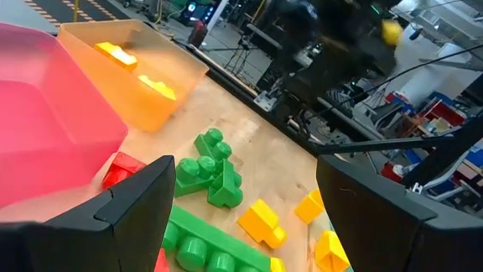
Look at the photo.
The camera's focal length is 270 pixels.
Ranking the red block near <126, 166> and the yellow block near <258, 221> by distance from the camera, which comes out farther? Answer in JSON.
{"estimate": "yellow block"}
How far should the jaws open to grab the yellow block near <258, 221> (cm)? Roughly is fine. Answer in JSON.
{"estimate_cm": 6}
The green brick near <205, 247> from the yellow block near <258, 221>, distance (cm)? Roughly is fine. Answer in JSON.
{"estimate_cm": 10}
